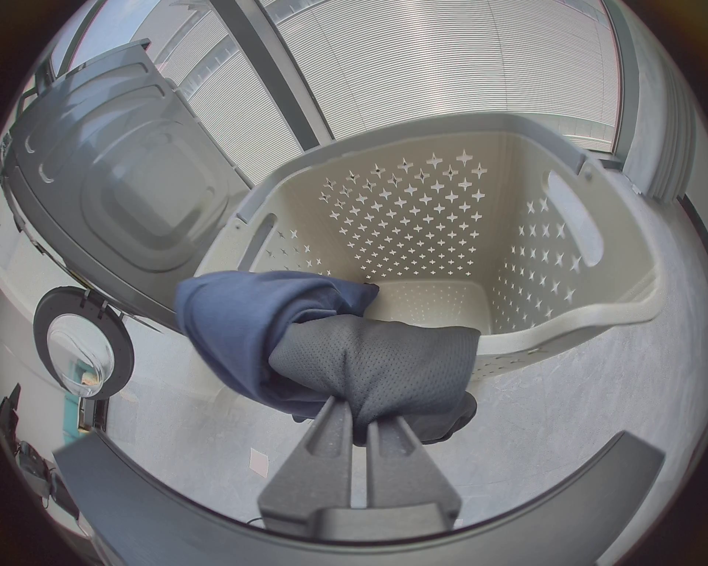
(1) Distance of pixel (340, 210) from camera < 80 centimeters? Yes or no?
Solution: Yes.
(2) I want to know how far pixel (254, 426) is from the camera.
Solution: 40.9 centimeters.
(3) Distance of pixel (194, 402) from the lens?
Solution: 52.5 centimeters.
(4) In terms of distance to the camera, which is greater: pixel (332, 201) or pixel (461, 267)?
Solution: Pixel (461, 267).
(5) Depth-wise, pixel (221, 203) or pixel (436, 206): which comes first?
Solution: Pixel (436, 206).
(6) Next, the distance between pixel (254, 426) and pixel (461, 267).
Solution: 66.2 centimeters.
